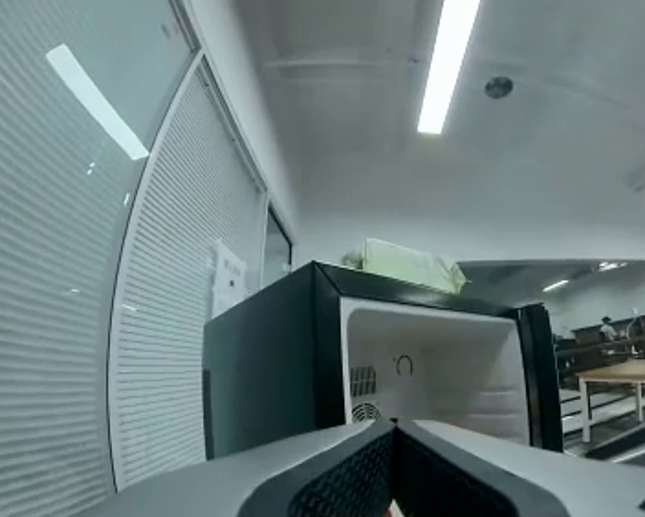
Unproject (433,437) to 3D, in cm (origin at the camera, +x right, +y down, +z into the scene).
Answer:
(3.6, 6.2, 7.9)

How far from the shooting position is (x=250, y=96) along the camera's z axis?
1707 mm

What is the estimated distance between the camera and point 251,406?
9.30 inches

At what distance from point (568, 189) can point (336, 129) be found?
313.9 cm

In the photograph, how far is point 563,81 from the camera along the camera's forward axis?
73.04 inches

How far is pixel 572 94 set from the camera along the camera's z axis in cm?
192.3

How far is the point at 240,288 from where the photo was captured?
154.2 centimetres

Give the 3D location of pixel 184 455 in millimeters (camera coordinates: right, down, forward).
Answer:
(-516, 660, 821)

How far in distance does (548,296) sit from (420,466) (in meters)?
4.53

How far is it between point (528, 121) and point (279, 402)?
11.623 feet

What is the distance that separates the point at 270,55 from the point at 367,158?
1.60 m

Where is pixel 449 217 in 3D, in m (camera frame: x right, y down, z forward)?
(1.398, -0.486, 2.859)

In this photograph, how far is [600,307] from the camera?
2.91m

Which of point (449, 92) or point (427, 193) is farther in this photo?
point (427, 193)

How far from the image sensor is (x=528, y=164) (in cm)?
288.1

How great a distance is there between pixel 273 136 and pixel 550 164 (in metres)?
3.40

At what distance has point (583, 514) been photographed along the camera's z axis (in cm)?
2.7

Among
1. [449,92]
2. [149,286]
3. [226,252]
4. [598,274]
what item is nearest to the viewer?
[149,286]

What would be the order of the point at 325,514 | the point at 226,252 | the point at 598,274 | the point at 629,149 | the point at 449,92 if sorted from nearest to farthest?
the point at 325,514, the point at 226,252, the point at 449,92, the point at 629,149, the point at 598,274

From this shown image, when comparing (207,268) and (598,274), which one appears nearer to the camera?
(207,268)

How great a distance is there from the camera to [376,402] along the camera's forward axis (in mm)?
429

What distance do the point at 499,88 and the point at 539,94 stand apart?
1214 mm

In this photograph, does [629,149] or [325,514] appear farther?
[629,149]
